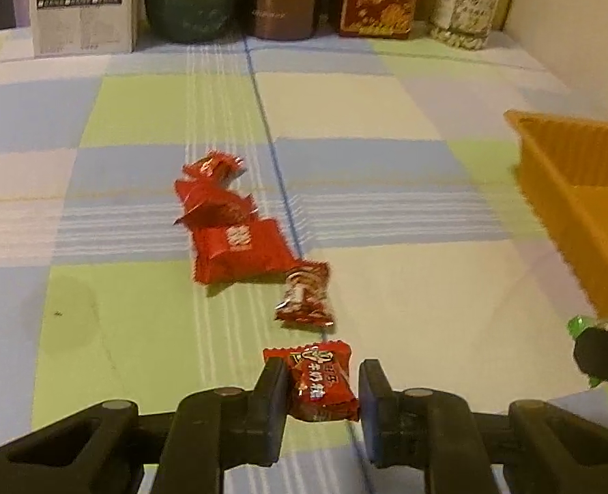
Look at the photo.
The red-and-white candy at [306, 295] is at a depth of 0.316 m.
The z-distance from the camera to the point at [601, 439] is 0.076 m.
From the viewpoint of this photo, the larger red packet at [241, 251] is 0.325 m away.
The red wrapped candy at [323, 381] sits 0.141 m from the camera.
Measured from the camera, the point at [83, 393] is 0.260 m away.
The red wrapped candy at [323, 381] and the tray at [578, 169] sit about 0.427 m from each other.
